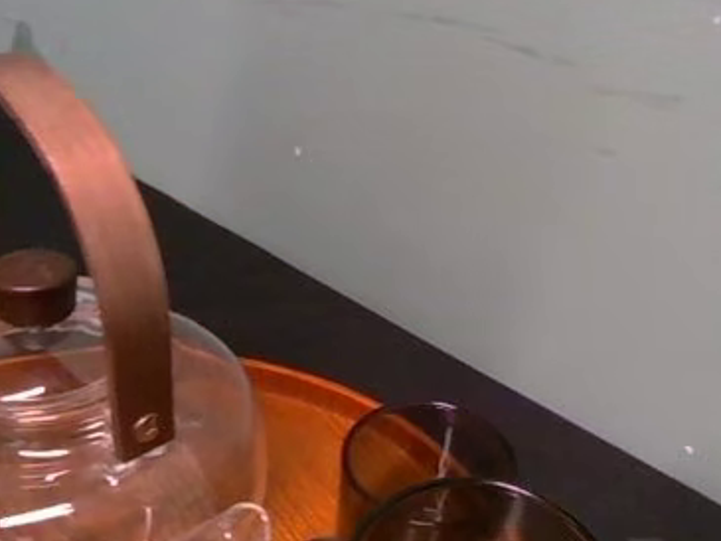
In this picture, how far from the camera is the surface at (x=678, y=338)? -> 36.8 cm
please estimate depth for the surface at (x=500, y=468) -> 28.8 cm
So how far away from us is the surface at (x=174, y=403) in this picture? -> 26.5 cm
the depth at the surface at (x=488, y=210)? -> 43.0 cm
